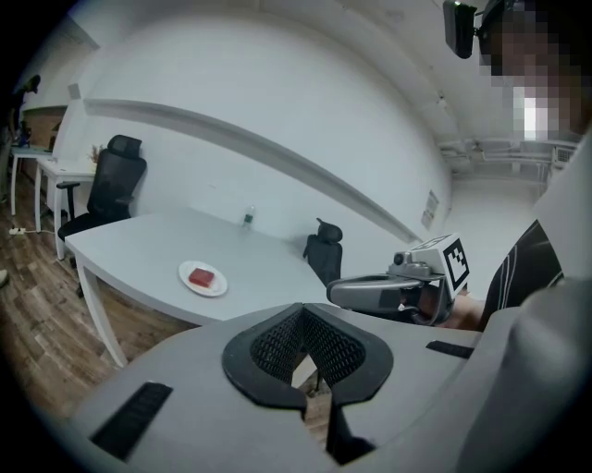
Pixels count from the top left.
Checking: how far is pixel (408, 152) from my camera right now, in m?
The camera is 1.310 m from pixel (408, 152).
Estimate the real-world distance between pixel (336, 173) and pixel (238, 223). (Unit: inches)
37.6 in or so.
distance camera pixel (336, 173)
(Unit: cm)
Close to 113.3 cm.
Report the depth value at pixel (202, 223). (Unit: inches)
Roughly 31.3 in.
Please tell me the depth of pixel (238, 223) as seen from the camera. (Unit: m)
Roughly 1.154 m.
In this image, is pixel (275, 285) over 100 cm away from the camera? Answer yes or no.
no
